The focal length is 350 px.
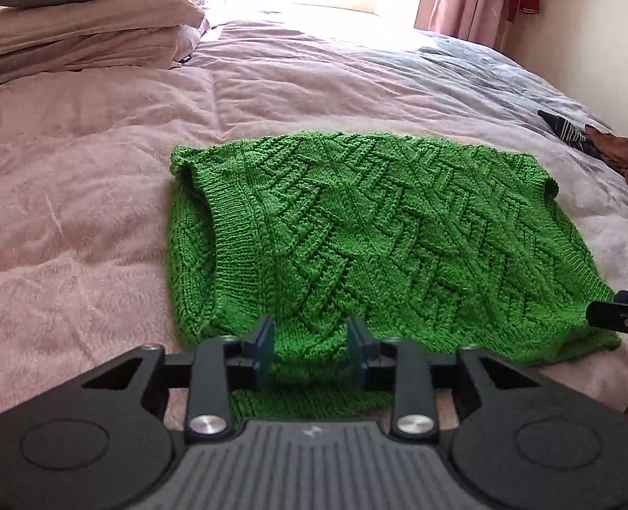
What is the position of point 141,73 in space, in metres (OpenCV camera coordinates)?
(-0.326, -0.339, 0.550)

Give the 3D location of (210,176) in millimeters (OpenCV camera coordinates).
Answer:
(-86, -65, 284)

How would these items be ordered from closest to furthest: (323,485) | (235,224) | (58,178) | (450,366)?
(323,485) → (450,366) → (235,224) → (58,178)

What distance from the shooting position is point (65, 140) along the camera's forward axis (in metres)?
0.389

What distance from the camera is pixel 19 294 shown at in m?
0.179

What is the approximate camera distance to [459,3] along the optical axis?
5.231ft

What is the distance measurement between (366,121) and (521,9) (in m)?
2.105

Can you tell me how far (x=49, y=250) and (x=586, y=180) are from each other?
0.714 metres

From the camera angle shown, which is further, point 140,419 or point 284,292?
point 284,292

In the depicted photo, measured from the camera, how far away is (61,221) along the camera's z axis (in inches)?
9.50

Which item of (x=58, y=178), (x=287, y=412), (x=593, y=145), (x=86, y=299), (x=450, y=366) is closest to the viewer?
(x=450, y=366)

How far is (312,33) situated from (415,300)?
100.4cm

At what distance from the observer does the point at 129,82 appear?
0.507 m

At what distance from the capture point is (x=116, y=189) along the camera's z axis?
28.0 centimetres

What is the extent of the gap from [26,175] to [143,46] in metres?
0.474

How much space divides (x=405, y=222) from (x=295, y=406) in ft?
0.555

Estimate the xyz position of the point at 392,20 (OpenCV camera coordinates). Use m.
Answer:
(0.554, -1.627, 2.047)

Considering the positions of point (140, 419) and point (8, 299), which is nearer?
point (140, 419)

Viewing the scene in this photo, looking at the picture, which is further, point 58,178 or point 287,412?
point 58,178

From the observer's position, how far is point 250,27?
89.9 cm

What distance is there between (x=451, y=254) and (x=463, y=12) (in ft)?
7.116

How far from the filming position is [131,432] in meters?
0.055

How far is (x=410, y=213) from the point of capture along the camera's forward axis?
28.1 centimetres
